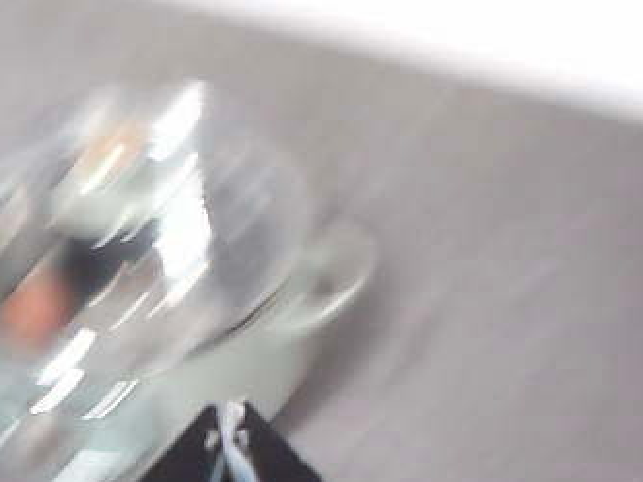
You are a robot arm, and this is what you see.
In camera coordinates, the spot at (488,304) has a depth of 69.1 cm.
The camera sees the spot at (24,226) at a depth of 60.8 cm.
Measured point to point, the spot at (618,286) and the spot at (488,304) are 10.4 cm apart.
